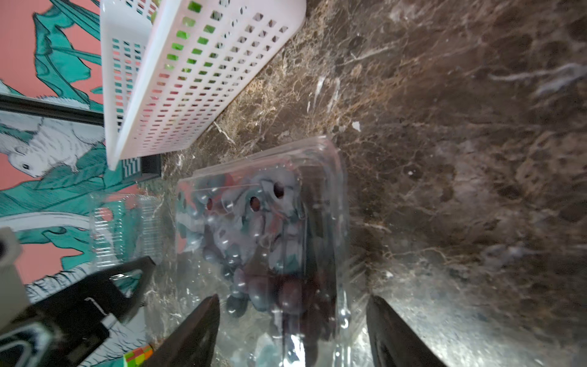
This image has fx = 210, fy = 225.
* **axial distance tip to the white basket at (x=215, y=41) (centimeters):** 11.5
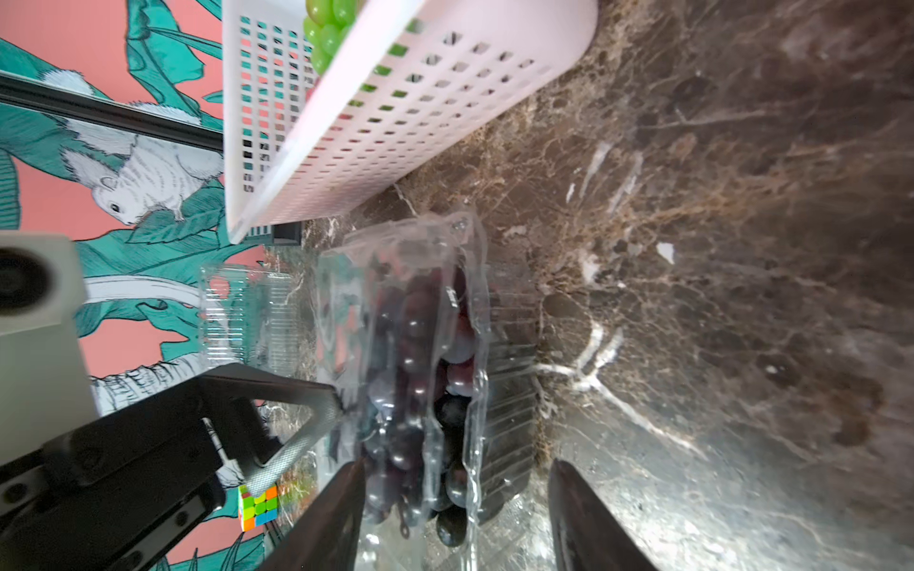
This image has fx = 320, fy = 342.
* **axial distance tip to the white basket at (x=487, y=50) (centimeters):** 8.1
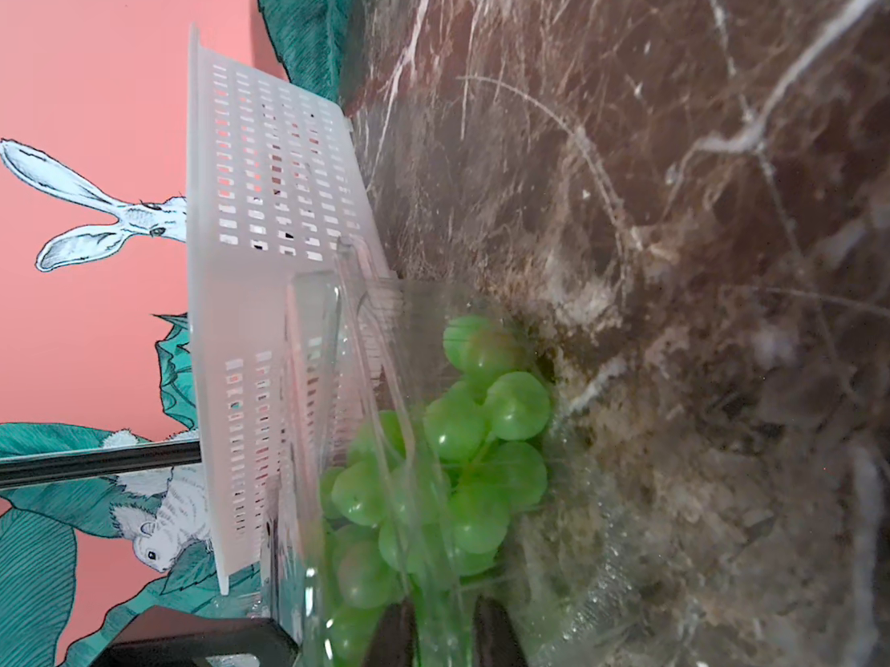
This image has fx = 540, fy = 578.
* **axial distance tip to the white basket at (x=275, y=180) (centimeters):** 24.2
